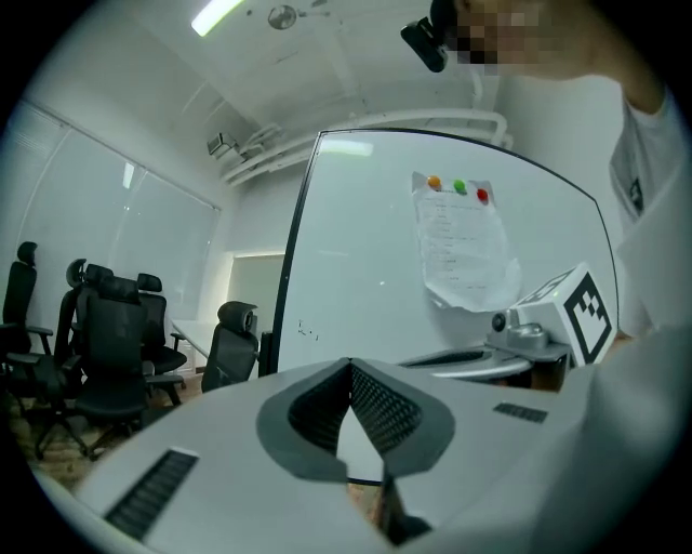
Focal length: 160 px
**Depth check: which is nearer the camera, point 207,212 or point 242,342?**
Point 242,342

**What distance separates point 257,162 from the camera?**
Approximately 1.655 meters

**From the camera, how far is point 325,350?**
Approximately 0.279 meters

**Less than 0.57 meters from the camera: is that where point 343,297 is? Write 1 for yes and 0 for no.**
1

